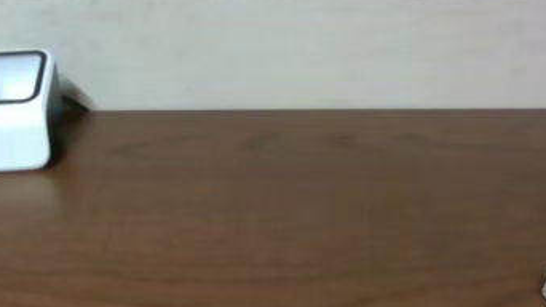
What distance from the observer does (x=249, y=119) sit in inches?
23.78

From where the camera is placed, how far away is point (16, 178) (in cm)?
46.7

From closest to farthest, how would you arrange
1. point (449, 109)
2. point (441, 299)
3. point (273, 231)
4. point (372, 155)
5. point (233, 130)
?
1. point (441, 299)
2. point (273, 231)
3. point (372, 155)
4. point (233, 130)
5. point (449, 109)

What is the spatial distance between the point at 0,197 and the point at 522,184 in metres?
0.47

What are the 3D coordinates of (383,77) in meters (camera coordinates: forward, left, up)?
(0.616, -0.121, 0.084)

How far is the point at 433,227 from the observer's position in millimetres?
428

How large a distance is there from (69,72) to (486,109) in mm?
485

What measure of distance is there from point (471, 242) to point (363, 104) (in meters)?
0.25

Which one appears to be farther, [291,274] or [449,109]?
[449,109]

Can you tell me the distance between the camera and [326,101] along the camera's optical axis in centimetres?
62.5

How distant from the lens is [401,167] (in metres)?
0.52

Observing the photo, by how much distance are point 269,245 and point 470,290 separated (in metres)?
0.14

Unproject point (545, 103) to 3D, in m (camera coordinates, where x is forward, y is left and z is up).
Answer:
(0.640, -0.301, 0.055)

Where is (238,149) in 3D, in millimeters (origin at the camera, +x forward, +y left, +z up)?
(534, 37, 4)

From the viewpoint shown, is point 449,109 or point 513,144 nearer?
point 513,144

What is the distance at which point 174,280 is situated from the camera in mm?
355

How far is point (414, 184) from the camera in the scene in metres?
0.49

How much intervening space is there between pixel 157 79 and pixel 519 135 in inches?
15.53

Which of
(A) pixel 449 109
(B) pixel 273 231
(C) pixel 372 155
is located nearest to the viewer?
(B) pixel 273 231

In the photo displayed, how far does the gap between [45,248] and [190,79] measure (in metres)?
0.29

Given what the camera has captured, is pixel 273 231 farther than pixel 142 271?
Yes

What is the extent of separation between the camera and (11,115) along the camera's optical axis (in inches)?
18.02

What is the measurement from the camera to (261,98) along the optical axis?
2.027 ft
